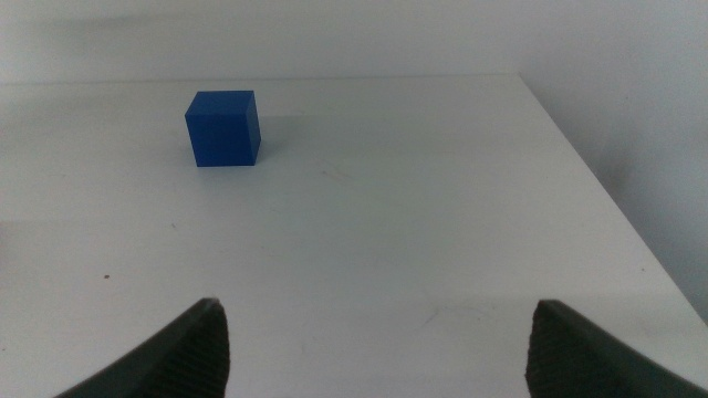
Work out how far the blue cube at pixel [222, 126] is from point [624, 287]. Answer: around 13.0 in
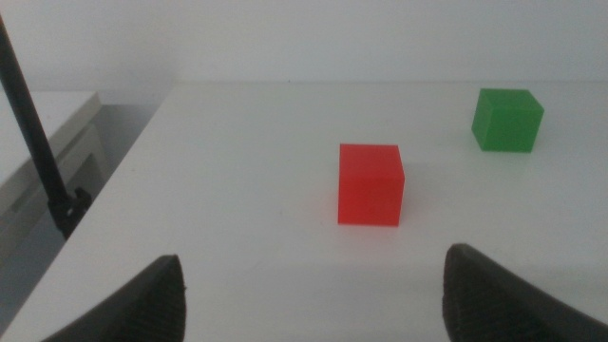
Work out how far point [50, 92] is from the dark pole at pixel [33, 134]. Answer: around 7.9 in
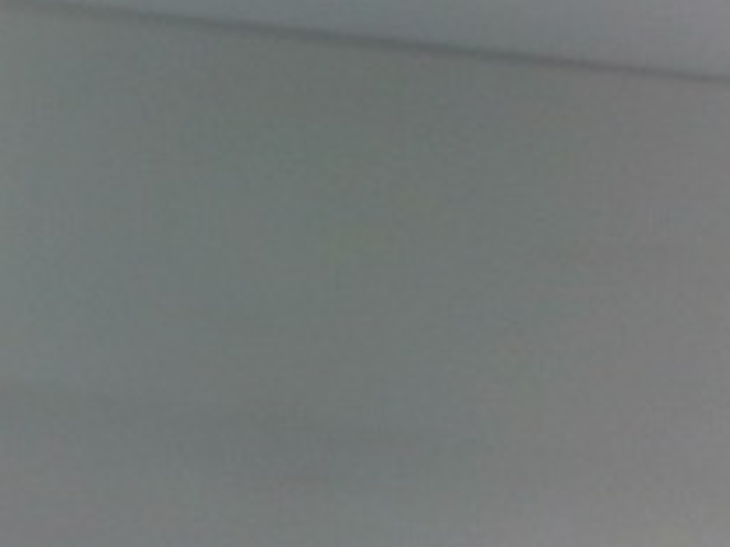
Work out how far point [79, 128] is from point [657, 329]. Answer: around 9.4 in
